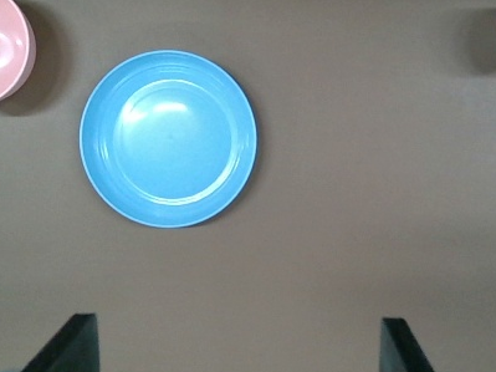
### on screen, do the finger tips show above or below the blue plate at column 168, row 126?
Below.

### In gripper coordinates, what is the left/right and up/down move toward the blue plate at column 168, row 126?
Left: 10.9 cm / up: 4.5 cm.

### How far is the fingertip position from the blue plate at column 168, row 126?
42.0 cm.

